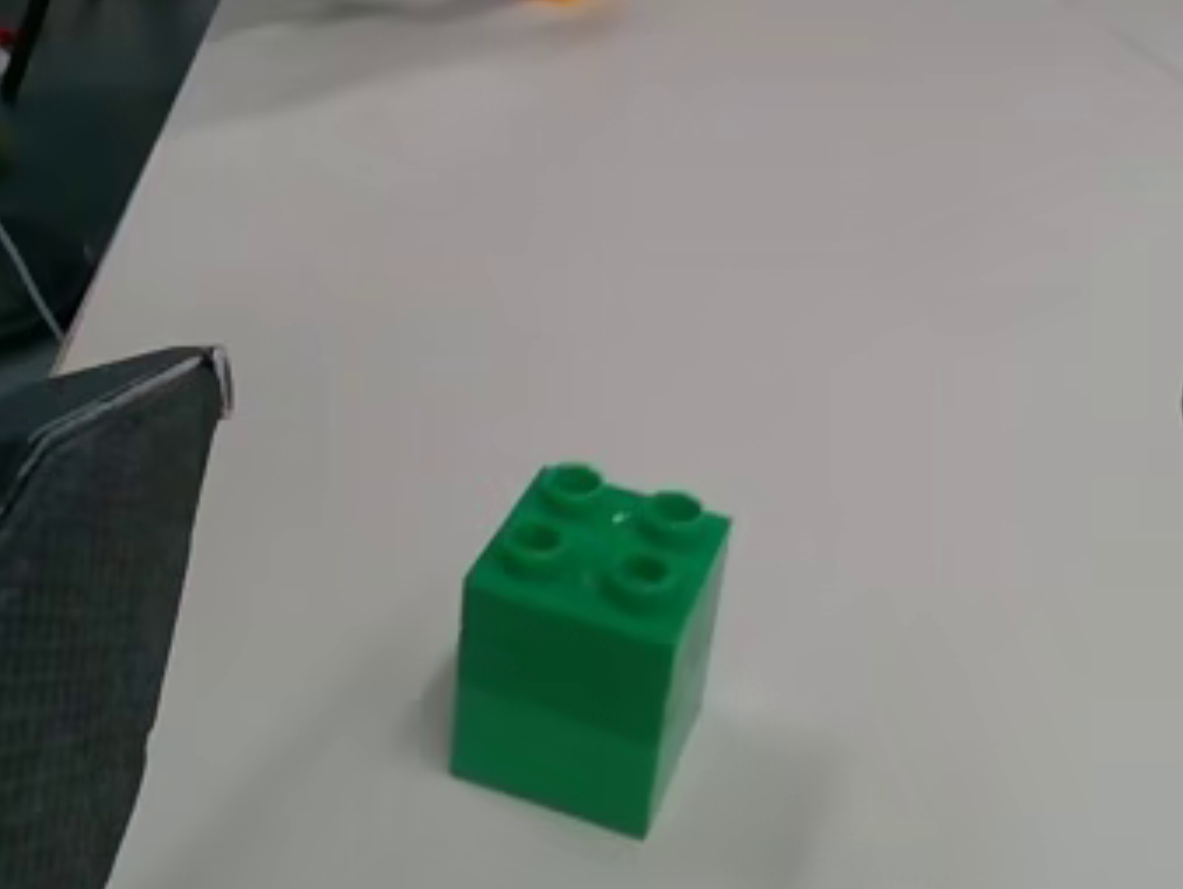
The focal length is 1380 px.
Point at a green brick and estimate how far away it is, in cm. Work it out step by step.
Position in the image: (593, 596)
Edge pixels: (538, 799), (626, 490)
Span in pixels = √((626 − 538)² + (799 − 490)²) = 321 px
Physical span ≈ 4.7 cm
Depth = focal length × physical span ÷ span in pixels = 1380 × 4.7 ÷ 321 = 20.2 cm
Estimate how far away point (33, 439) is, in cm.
7.5
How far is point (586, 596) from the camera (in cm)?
19.2
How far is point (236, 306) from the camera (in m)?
0.325
